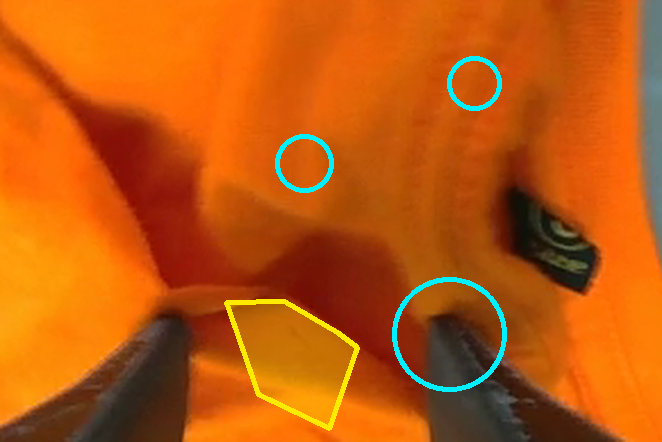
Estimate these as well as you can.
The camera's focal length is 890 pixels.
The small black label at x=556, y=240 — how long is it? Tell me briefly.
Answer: The span of the small black label at x=556, y=240 along its longest direction is 2.0 centimeters.
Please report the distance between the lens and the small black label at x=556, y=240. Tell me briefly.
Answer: The small black label at x=556, y=240 has a depth from the camera of 15.6 centimeters.
